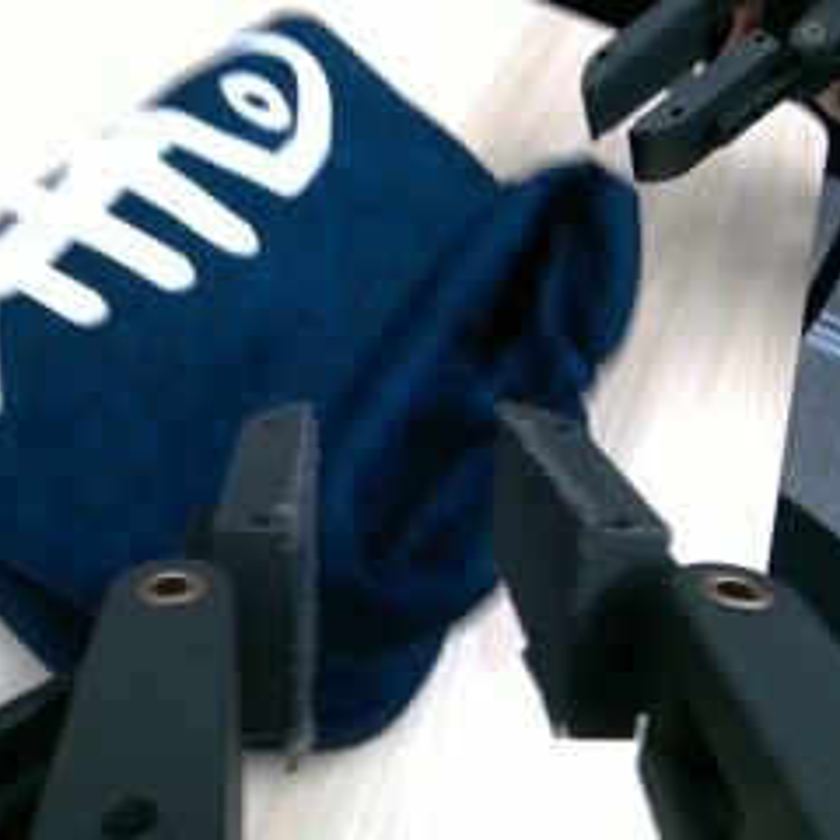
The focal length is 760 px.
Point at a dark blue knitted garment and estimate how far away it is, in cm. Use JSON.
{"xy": [274, 253], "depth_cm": 19.6}
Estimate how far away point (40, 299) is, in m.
0.174
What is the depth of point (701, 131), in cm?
19.9
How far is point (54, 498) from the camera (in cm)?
15.8
